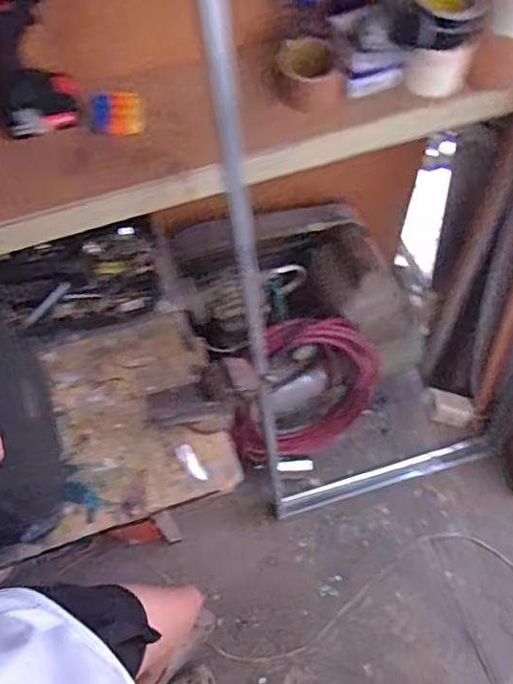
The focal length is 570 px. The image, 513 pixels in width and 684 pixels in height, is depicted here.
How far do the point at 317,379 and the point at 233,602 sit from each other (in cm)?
57.0

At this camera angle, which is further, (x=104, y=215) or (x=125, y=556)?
(x=125, y=556)

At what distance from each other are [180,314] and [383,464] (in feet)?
2.542

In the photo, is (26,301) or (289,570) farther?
(289,570)

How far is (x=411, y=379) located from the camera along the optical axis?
146.6cm

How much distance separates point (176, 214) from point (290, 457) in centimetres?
66.7

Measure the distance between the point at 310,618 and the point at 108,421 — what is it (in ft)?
2.542

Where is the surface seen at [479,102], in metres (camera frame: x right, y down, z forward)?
(0.331, -0.339, 0.895)

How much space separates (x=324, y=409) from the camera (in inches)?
51.37

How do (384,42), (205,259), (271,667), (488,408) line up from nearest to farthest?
(384,42) → (205,259) → (271,667) → (488,408)

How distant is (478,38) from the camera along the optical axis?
81.7 cm

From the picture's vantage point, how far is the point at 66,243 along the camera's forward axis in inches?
36.10

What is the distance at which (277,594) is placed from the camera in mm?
1298

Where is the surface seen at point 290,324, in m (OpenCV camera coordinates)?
(0.067, -0.022, 1.112)

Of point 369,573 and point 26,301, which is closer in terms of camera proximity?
point 26,301

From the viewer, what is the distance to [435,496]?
137.8 centimetres

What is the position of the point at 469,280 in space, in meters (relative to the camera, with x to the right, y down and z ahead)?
(0.485, -0.126, 1.315)

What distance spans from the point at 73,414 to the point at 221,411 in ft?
0.719

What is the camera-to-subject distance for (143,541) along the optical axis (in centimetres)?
134.4

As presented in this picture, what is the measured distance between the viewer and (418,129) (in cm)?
90.8

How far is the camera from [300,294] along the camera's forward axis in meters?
1.116

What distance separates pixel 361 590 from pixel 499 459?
483mm

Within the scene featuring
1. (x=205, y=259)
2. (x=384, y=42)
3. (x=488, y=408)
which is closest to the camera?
(x=384, y=42)
